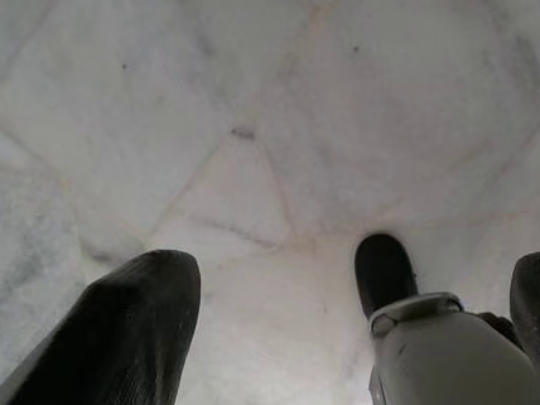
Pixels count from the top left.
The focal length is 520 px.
depth from camera for the floor seen at (164, 120)
Give it in cm. Digits only.
71.7
How far does the surface at (73, 234) lie from the point of view of this shot (cm)? Digits only.
74.3
How far does the surface at (336, 58) lie from the point of view of this shot (cm)? Digits only.
66.9
From the surface at (336, 58), how far is the floor seen at (164, 120) (cm)? Digits only.
24.3
Length of the straight line joining the surface at (307, 8) and the surface at (443, 114) (cm)? Digits only.
22.4
What's the depth to the surface at (158, 226) (cm)? Digits only.
71.5
Estimate depth: the surface at (443, 114). Give it in cm. Digits only.
64.1
How far does the surface at (33, 273) lie from the point of view of this shot (cm)? Digits only.
75.6
